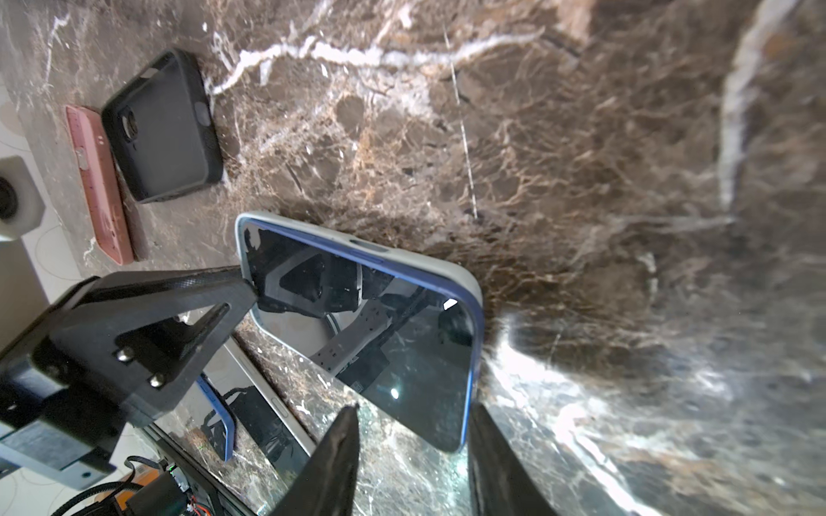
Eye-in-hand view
Relative to the gripper, where exactly is the phone at x=377, y=310: left/right, above/below, ahead/behind?
1.4 cm to the left, 1.2 cm up and 4.0 cm forward in the gripper frame.

